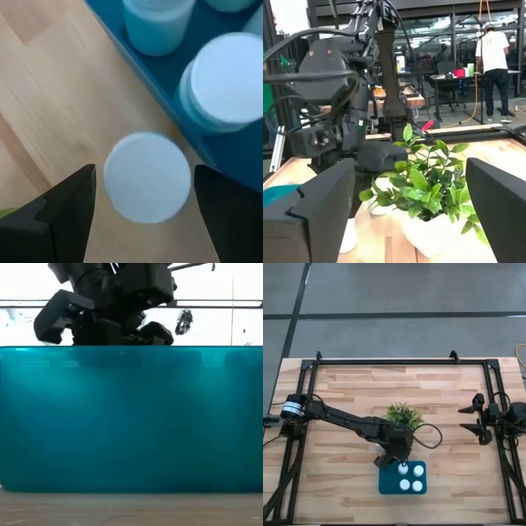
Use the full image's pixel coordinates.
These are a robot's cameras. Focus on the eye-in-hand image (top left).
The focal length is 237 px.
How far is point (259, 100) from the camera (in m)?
0.088
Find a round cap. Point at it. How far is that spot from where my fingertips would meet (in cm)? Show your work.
Where the fingertips would meet: pixel (146, 175), depth ~ 11.0 cm
Round cap: pixel (111, 179), depth ~ 9.6 cm
Ahead = object depth - fingertip depth = 9.6 - 11.0 = -1.4 cm
Right of the fingertips ~ -1.6 cm
Down from the fingertips ~ -0.1 cm
Straight-line distance = sqrt(ahead**2 + right**2 + down**2) = sqrt((-1.4)**2 + (-1.6)**2 + (-0.1)**2) = 2.1 cm
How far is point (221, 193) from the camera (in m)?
0.082
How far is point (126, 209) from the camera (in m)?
0.095
